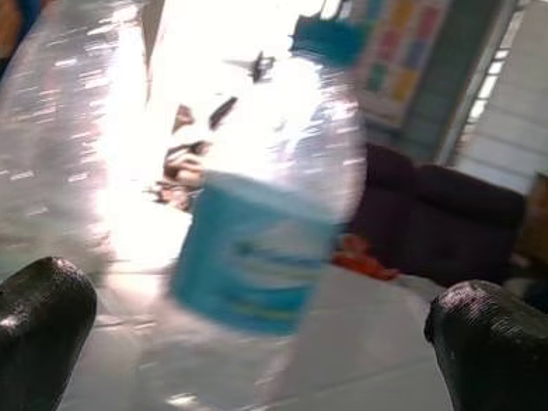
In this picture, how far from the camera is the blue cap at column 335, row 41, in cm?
I'd estimate 20.6 centimeters.

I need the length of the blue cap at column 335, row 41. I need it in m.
About 0.026 meters.

